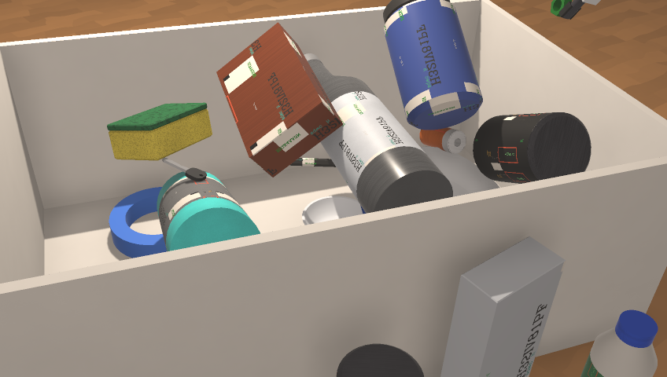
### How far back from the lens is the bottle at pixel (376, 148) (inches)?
23.2 in

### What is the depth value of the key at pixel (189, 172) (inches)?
25.1 in

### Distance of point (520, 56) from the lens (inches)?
31.9 in

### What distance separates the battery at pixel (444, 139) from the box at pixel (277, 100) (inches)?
7.6 in

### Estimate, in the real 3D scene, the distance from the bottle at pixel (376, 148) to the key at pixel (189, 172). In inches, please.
7.2 in

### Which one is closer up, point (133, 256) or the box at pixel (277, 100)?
the box at pixel (277, 100)

